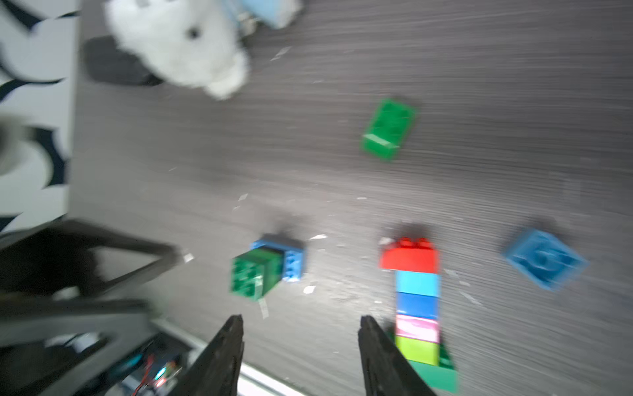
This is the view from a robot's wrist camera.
the blue brick seen at (539, 254) lateral side vs the fingertips: Right.
sideways and up-down TCP shift to the bright green brick seen at (420, 351): Right: 10.3 centimeters, then down: 11.5 centimeters.
the bright green brick seen at (420, 351) along-axis offset from the fingertips: 6.0 centimeters.
axial distance tip to the blue brick seen at (539, 254): 8.1 centimeters.
